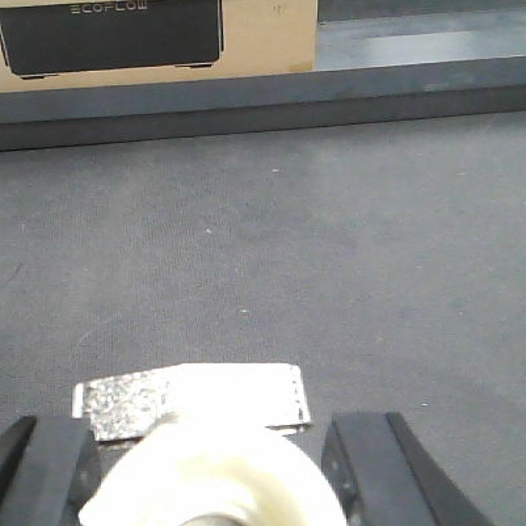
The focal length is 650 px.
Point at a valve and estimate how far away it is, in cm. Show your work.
Pixel: (188, 399)
Opposite edges: (72, 407), (305, 393)
Apparent size = √((305 − 72)² + (407 − 393)²) = 233 px
Actual size ≈ 5.7 cm
Distance from the camera = focal length × actual size ÷ apparent size = 650 × 5.7 ÷ 233 = 15.9 cm
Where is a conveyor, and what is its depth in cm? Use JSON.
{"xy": [319, 249], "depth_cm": 67.5}
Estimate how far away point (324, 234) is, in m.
0.691
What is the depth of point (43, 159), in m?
0.801
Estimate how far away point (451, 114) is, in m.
0.834
